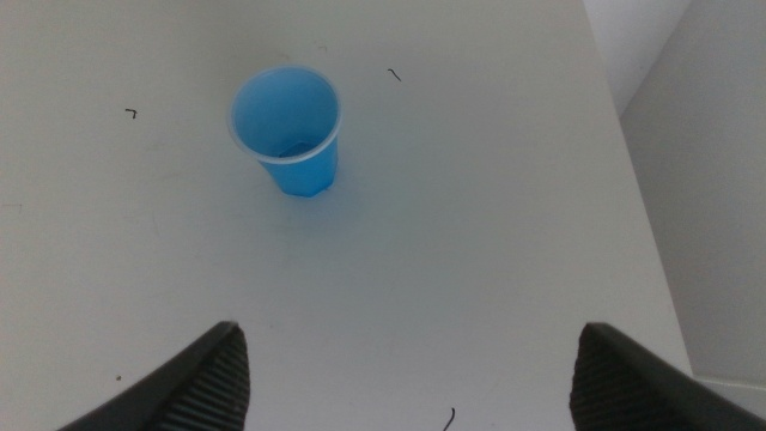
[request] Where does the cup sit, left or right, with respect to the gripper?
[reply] left
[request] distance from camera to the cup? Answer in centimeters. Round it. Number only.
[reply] 38
